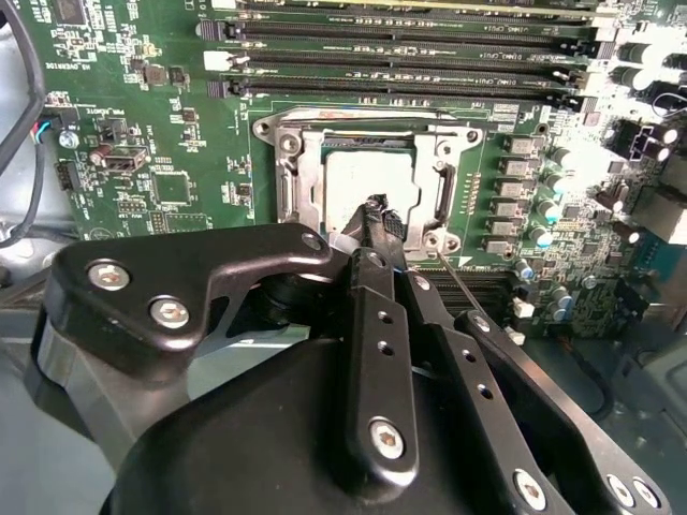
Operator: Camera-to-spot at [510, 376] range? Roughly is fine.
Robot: 104 mm
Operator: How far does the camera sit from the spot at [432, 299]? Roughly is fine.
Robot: 121 mm
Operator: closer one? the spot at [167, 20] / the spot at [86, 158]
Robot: the spot at [167, 20]
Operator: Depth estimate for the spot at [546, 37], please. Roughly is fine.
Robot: 170 mm
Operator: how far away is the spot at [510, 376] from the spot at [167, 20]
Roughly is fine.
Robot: 177 mm
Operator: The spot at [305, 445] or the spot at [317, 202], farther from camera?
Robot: the spot at [317, 202]
